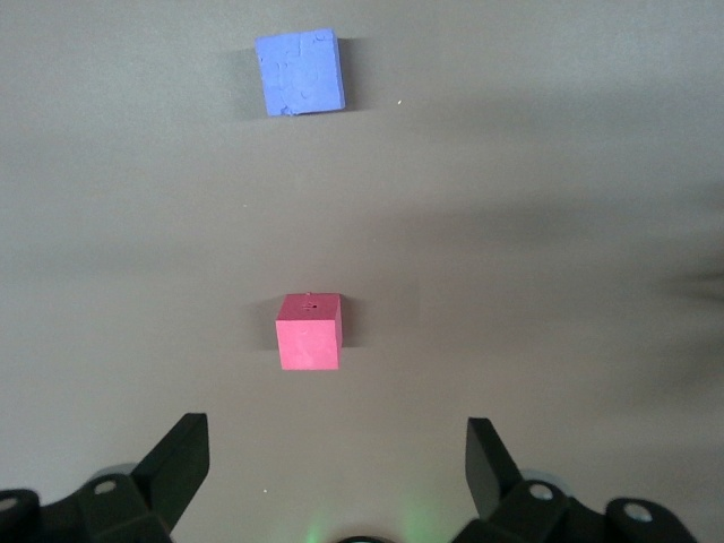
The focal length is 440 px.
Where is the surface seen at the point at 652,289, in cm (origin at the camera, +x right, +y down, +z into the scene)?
(31.3, 1.4, 47.5)

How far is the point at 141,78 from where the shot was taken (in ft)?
1.318

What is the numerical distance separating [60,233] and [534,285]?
51.2 centimetres

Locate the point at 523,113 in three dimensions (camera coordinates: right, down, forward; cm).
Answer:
(14.7, -15.2, 40.8)

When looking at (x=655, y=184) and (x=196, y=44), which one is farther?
(x=655, y=184)

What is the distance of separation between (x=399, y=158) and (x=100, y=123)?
0.953 feet

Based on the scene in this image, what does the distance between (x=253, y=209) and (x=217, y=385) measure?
0.756 ft

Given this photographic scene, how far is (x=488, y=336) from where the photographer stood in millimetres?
502

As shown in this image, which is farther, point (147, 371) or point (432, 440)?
point (432, 440)

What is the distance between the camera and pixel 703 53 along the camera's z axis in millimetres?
386

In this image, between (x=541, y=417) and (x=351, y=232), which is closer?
(x=351, y=232)

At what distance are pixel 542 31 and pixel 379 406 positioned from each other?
0.434 m

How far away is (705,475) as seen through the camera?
57.8 cm

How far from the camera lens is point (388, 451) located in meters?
0.574

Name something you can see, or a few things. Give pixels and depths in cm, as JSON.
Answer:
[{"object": "red-pink cube", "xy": [307, 333], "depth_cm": 44.0}]

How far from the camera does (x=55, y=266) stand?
477 mm

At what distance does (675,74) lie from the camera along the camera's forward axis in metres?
0.392

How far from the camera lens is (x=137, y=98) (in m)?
0.408
